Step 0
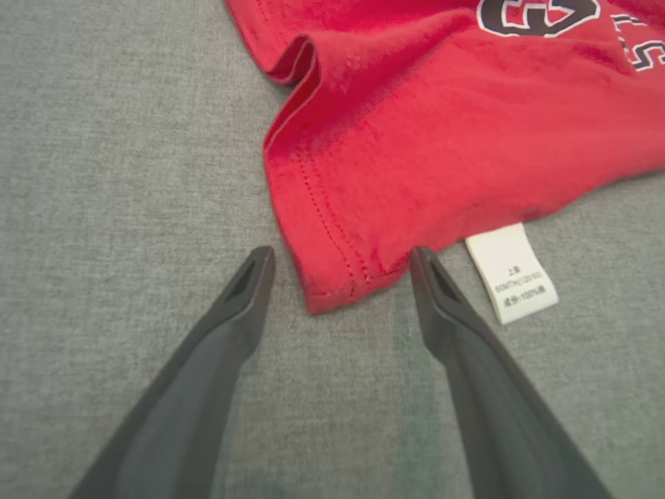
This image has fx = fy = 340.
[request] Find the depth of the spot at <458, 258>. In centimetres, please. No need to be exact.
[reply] 12 cm
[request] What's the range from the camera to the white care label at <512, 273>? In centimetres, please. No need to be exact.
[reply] 12 cm
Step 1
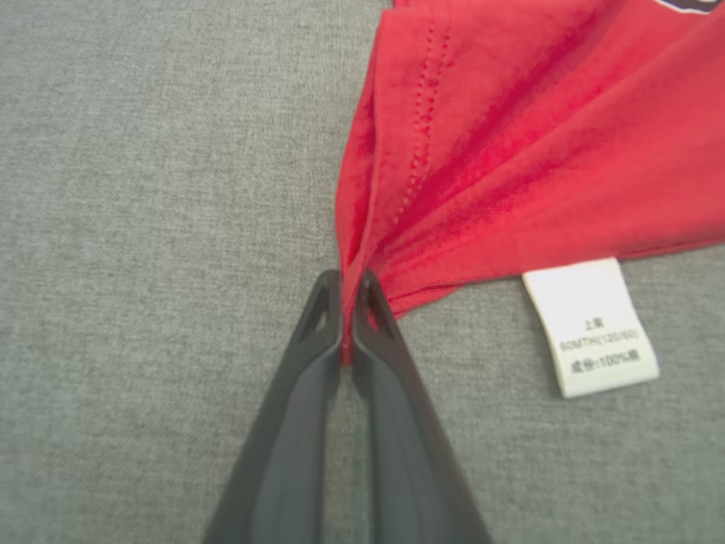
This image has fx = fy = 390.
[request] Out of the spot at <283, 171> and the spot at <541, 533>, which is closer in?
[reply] the spot at <541, 533>
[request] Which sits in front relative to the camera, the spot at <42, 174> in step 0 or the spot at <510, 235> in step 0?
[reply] the spot at <42, 174> in step 0
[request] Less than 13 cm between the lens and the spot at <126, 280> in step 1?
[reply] yes
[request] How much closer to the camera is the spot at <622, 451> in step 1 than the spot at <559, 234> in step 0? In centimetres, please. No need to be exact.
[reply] 3 cm
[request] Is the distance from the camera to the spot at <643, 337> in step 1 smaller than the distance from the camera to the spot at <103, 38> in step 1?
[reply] yes
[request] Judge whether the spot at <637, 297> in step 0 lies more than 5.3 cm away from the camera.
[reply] yes
